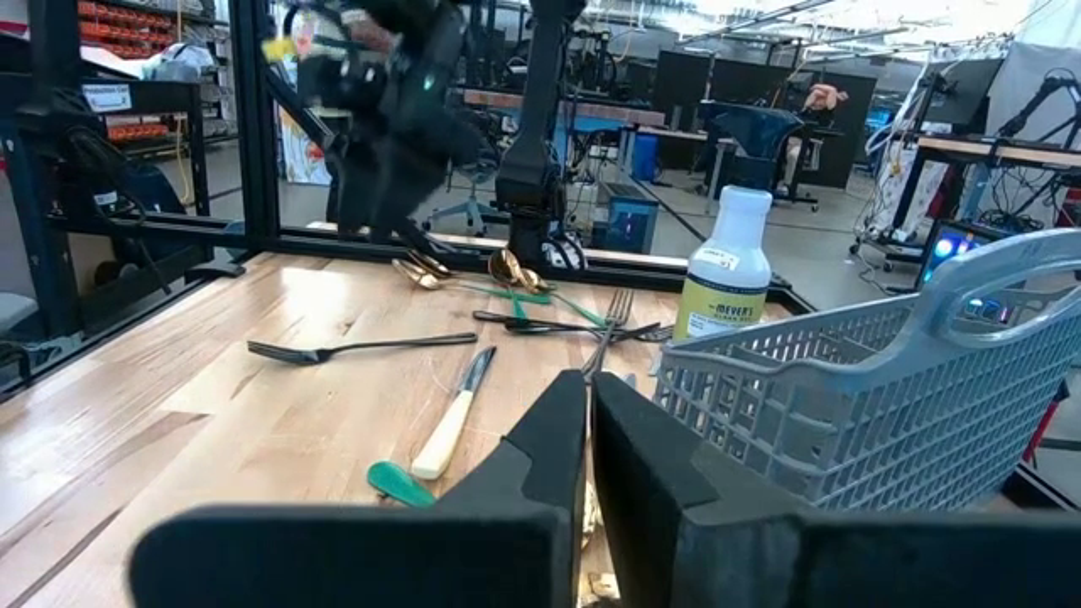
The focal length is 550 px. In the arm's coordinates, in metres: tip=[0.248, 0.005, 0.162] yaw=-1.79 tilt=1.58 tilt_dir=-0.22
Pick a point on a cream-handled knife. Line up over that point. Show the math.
Cream-handled knife: pixel (433, 458)
Going straight down, the gripper lands: below the image
Gap right in the image: about -0.066 m
Gap up in the image: about 0.203 m
Image right, in the arm's axes = (cos(yaw), sin(yaw)) = (cos(-1.79), sin(-1.79)) = (-0.217, -0.976)
Image up, in the arm's axes = (-sin(yaw), cos(yaw)) = (0.976, -0.217)
Move = gap right * image right + gap up * image up = -0.066 * (-0.217, -0.976) + 0.203 * (0.976, -0.217) = (0.212, 0.020) m
Goal = tip + move = (0.248, 0.005) + (0.212, 0.020) = (0.460, 0.025) m
Distance to move = sqrt(0.212^2 + 0.020^2) = 0.213 m
Lined up before moving (within 0.02 m)? 0.213 >= 0.02, so no
